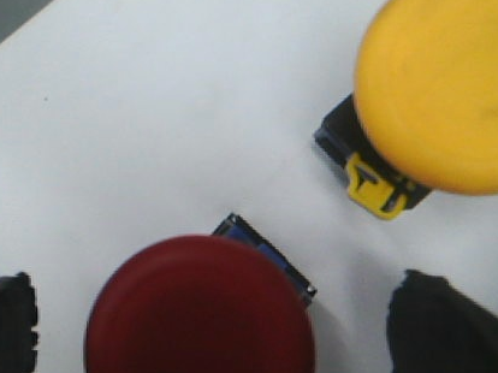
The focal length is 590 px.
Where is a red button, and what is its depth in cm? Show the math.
Pixel: (202, 353)
Endpoints: (86, 354), (314, 354)
Apparent size = 314 - 86 = 228 px
Real size ~ 3.7 cm
Distance from the camera = focal length * real size / apparent size = 590 * 3.7 / 228 = 9.6 cm
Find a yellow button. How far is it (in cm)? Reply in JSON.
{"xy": [476, 66], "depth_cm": 9.4}
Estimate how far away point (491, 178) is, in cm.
9.3
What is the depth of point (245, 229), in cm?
16.1
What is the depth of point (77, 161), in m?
0.178
